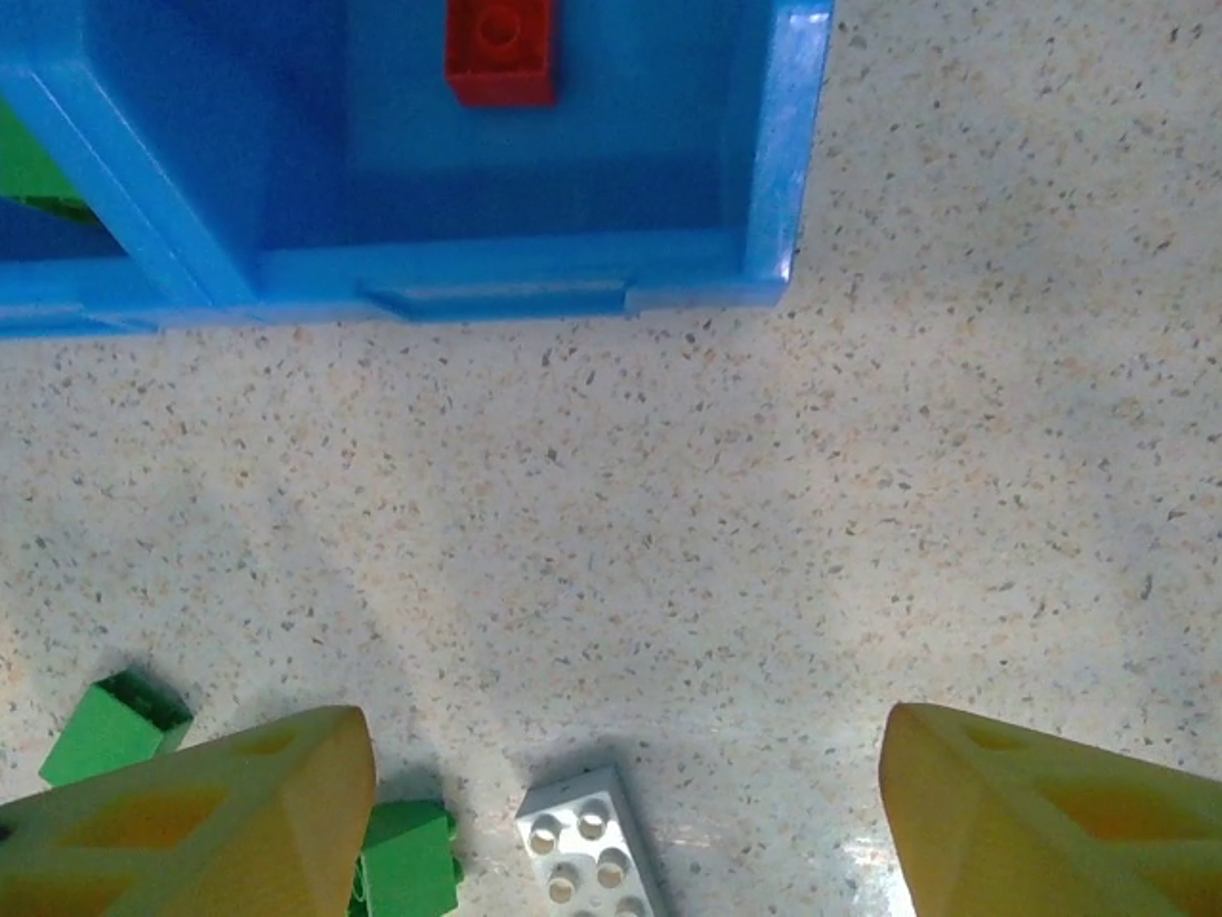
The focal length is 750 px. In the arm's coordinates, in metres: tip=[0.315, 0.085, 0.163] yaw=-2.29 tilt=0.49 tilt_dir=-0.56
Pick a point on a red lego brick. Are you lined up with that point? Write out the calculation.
Red lego brick: pixel (499, 39)
Going straight down, the gripper lands at: (663, 583)
Gap right in the image ~ -0.046 m
Gap up in the image ~ 0.167 m
Image right, in the arm's axes = (cos(yaw), sin(yaw)) = (cos(-2.29), sin(-2.29)) = (-0.659, -0.752)
Image up, in the arm's axes = (-sin(yaw), cos(yaw)) = (0.752, -0.659)
Move = gap right * image right + gap up * image up = -0.046 * (-0.659, -0.752) + 0.167 * (0.752, -0.659) = (0.156, -0.075) m
Target = tip + move = (0.315, 0.085) + (0.156, -0.075) = (0.471, 0.010) m
Distance to move = sqrt(0.156**2 + (-0.075)**2) = 0.173 m
Lined up (within 0.02 m)? 0.173 >= 0.02, so no
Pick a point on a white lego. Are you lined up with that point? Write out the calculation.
White lego: pixel (575, 822)
Going straight down, the gripper lands at: (663, 583)
Gap right in the image ~ -0.027 m
Gap up in the image ~ -0.072 m
Image right, in the arm's axes = (cos(yaw), sin(yaw)) = (cos(-2.29), sin(-2.29)) = (-0.659, -0.752)
Image up, in the arm's axes = (-sin(yaw), cos(yaw)) = (0.752, -0.659)
Move = gap right * image right + gap up * image up = -0.027 * (-0.659, -0.752) + (-0.072) * (0.752, -0.659) = (-0.036, 0.068) m
Target = tip + move = (0.315, 0.085) + (-0.036, 0.068) = (0.279, 0.153) m
Distance to move = sqrt((-0.036)**2 + 0.068**2) = 0.077 m
Lined up (within 0.02 m)? 0.077 >= 0.02, so no
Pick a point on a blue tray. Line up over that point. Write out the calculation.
Blue tray: pixel (277, 157)
Going straight down, the gripper lands at: (663, 583)
Gap right in the image ~ -0.104 m
Gap up in the image ~ 0.125 m
Image right, in the arm's axes = (cos(yaw), sin(yaw)) = (cos(-2.29), sin(-2.29)) = (-0.659, -0.752)
Image up, in the arm's axes = (-sin(yaw), cos(yaw)) = (0.752, -0.659)
Move = gap right * image right + gap up * image up = -0.104 * (-0.659, -0.752) + 0.125 * (0.752, -0.659) = (0.163, -0.004) m
Target = tip + move = (0.315, 0.085) + (0.163, -0.004) = (0.478, 0.081) m
Distance to move = sqrt(0.163**2 + (-0.004)**2) = 0.163 m
Lined up to begin with (within 0.02 m)? 0.163 >= 0.02, so no
